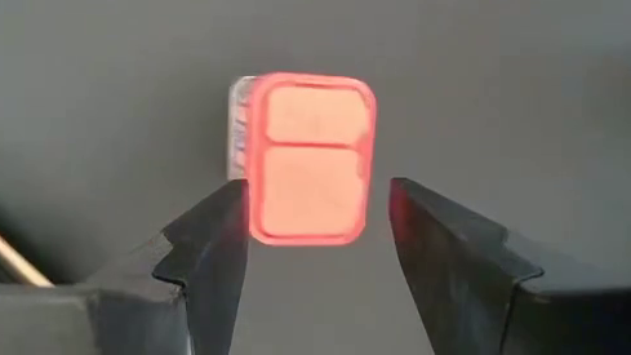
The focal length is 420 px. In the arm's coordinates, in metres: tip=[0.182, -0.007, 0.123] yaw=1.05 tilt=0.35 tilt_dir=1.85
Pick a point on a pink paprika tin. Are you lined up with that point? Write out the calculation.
Pink paprika tin: at (303, 159)
Going straight down, the gripper lands at: (270, 165)
Gap right in the picture ≈ 0.013 m
Gap up in the picture ≈ 0.002 m
Picture right, in the arm's axes = (cos(yaw), sin(yaw)) = (cos(1.05), sin(1.05)) = (0.498, 0.867)
Picture up, in the arm's axes = (-sin(yaw), cos(yaw)) = (-0.867, 0.498)
Move = gap right * picture right + gap up * picture up = 0.013 * (0.498, 0.867) + 0.002 * (-0.867, 0.498) = (0.005, 0.012) m
New position = tip + move = (0.182, -0.007) + (0.005, 0.012) = (0.187, 0.005) m
Distance to move = sqrt(0.005^2 + 0.012^2) = 0.013 m
Lined up (within 0.02 m)? 0.013 < 0.02, so yes
